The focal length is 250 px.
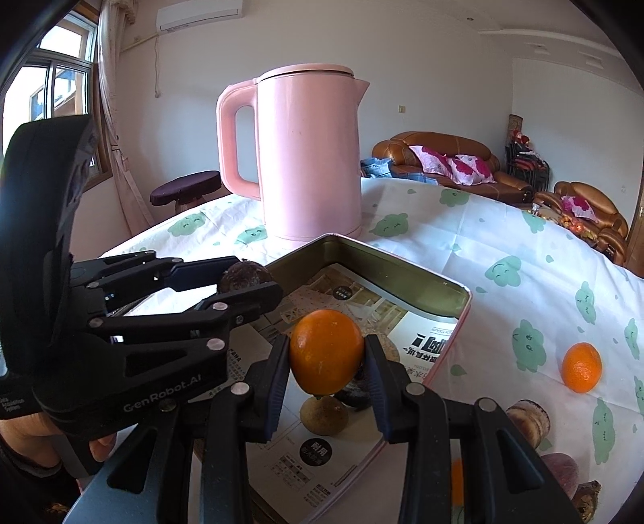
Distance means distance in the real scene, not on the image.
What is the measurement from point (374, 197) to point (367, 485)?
375mm

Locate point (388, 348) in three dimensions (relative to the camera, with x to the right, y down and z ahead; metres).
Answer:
(0.039, 0.043, 0.143)

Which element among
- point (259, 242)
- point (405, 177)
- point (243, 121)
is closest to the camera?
point (259, 242)

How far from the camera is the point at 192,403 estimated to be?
0.231 ft

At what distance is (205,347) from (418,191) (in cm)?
36.5

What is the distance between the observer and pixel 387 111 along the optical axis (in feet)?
7.275

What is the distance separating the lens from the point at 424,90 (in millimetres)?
2155

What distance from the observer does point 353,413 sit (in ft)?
0.459

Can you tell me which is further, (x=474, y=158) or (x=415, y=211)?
(x=474, y=158)

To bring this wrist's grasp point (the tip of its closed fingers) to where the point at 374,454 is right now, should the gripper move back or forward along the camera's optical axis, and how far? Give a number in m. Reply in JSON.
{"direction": "back", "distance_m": 0.044}

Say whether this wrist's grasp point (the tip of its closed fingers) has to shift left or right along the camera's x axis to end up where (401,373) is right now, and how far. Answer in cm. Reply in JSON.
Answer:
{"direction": "right", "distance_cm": 2.8}

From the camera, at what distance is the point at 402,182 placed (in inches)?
14.60

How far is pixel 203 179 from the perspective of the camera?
160.6cm

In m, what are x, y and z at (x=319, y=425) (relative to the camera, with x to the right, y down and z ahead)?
(-0.003, 0.082, 0.120)

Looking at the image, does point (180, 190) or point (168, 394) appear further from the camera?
point (180, 190)

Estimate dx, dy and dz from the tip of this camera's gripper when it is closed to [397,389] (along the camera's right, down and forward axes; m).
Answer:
(0.024, 0.002, -0.052)

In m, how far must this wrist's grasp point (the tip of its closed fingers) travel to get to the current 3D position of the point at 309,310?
0.092

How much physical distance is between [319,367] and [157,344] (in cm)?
6.6

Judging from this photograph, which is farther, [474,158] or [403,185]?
[474,158]

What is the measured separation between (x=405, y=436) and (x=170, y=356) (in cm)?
8.5

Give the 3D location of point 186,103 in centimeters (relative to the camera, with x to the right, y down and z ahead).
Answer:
(-123.5, -154.4, 152.7)

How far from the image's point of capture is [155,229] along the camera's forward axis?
1.083 ft

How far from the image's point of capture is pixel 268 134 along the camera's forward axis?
24.9 cm

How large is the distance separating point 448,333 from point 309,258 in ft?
0.468

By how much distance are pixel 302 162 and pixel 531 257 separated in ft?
1.061

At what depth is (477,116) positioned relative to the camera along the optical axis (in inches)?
98.96

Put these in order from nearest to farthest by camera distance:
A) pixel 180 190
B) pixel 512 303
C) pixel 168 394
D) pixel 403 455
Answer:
pixel 168 394, pixel 403 455, pixel 512 303, pixel 180 190
